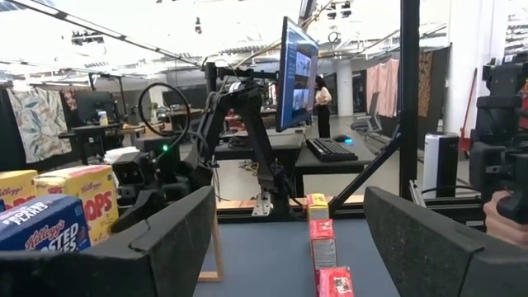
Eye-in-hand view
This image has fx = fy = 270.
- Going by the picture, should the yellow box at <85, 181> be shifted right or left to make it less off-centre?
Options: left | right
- right
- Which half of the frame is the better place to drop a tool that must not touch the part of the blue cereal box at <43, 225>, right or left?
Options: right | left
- right
